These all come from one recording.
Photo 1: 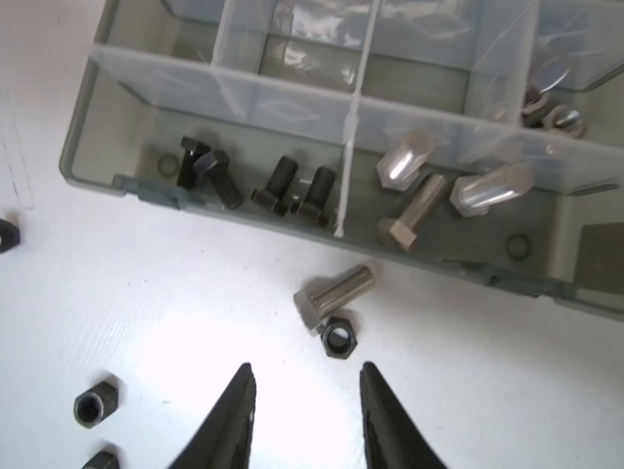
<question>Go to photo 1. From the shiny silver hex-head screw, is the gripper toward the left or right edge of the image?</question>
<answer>left</answer>
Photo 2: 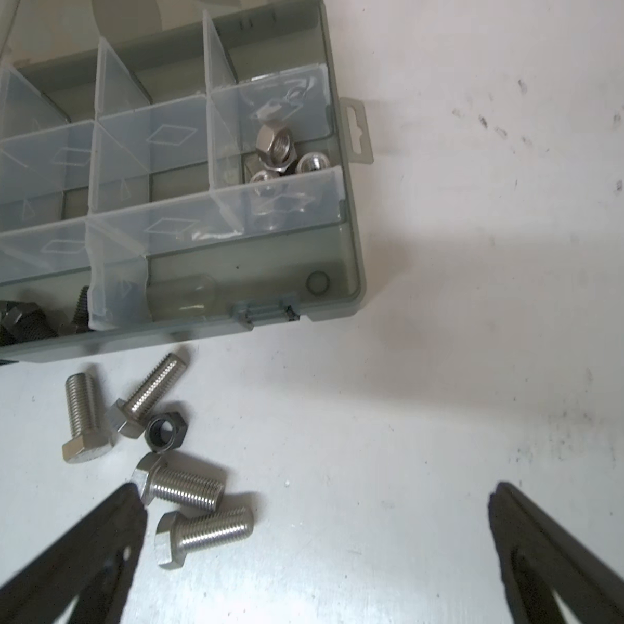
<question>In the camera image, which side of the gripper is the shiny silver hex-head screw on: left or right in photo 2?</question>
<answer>left</answer>
